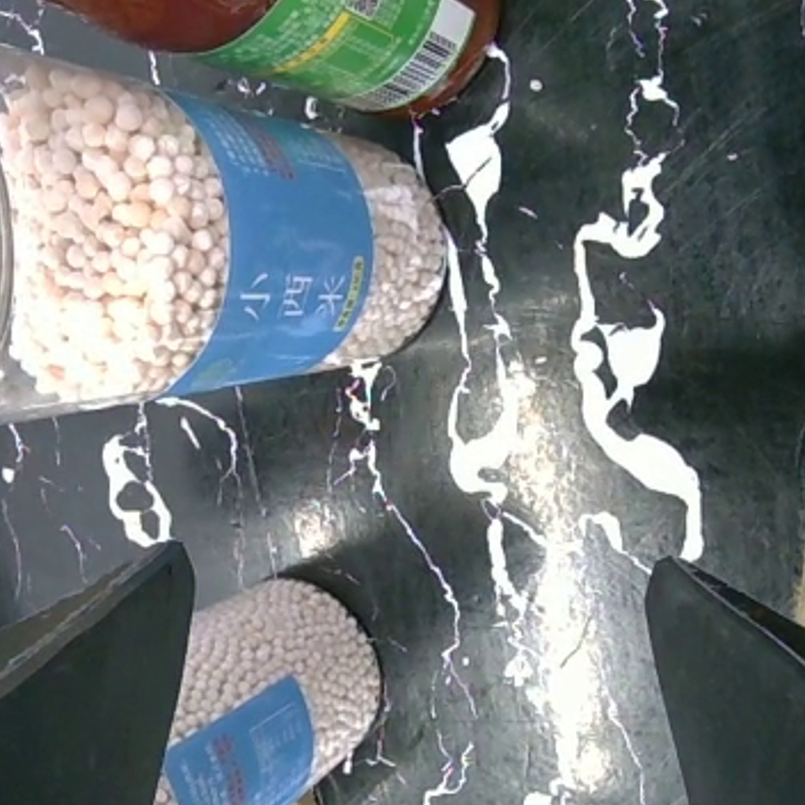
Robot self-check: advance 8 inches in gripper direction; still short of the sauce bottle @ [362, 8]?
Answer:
No
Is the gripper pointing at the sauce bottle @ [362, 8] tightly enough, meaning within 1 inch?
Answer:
No
